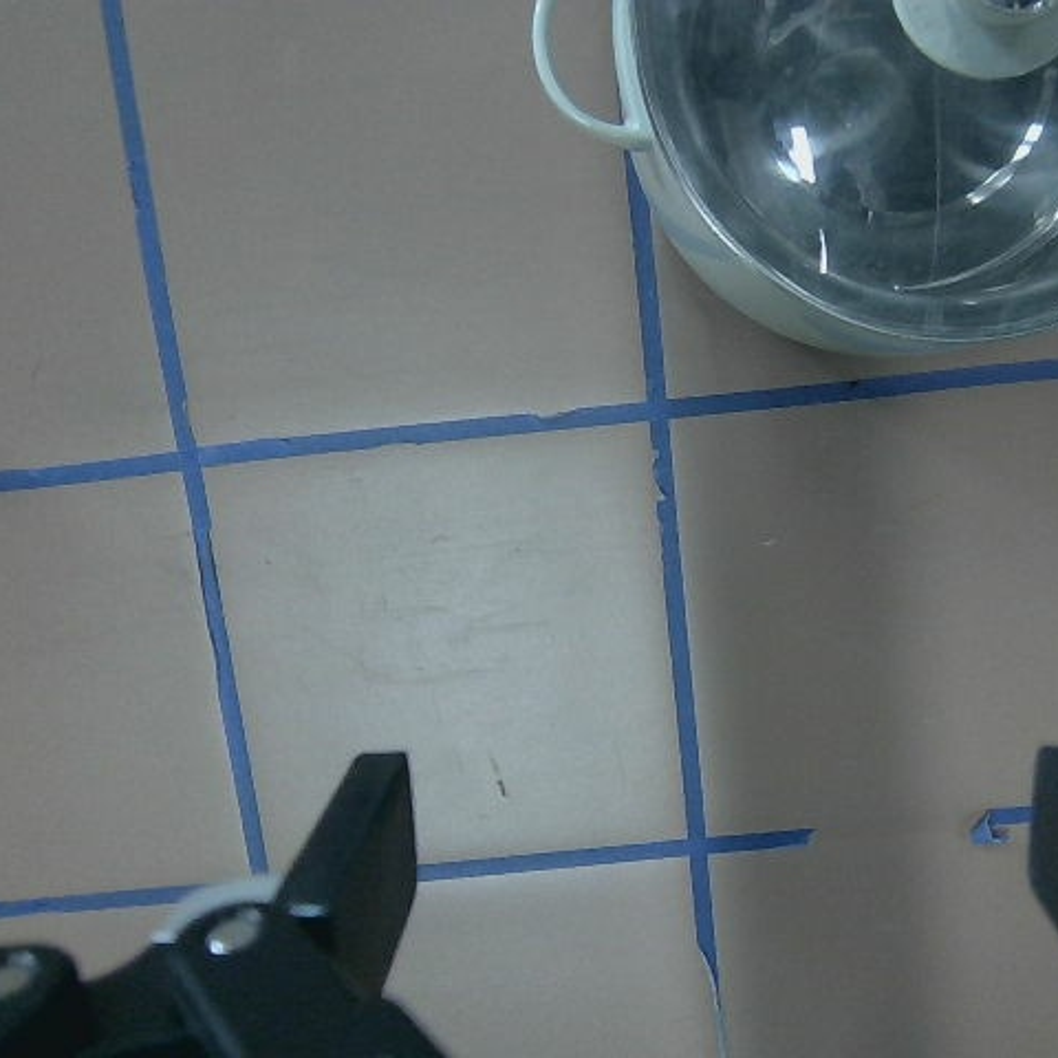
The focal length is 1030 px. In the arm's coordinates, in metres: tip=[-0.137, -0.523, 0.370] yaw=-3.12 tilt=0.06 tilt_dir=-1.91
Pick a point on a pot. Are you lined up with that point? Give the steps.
Pot: at (884, 175)
Going straight down, the gripper lands at: (670, 493)
Offset right in the image ≈ 0.096 m
Offset up in the image ≈ 0.146 m
Image right, in the arm's axes = (cos(yaw), sin(yaw)) = (cos(-3.12), sin(-3.12)) = (-1.000, -0.022)
Image up, in the arm's axes = (-sin(yaw), cos(yaw)) = (0.022, -1.000)
Move = offset right · image right + offset up · image up = 0.096 · (-1.000, -0.022) + 0.146 · (0.022, -1.000) = (-0.093, -0.148) m
New position = tip + move = (-0.137, -0.523) + (-0.093, -0.148) = (-0.230, -0.671) m
Length of the move = √((-0.093)² + (-0.148)²) = 0.175 m
Lined up (within 0.02 m)? 0.175 ≥ 0.02, so no
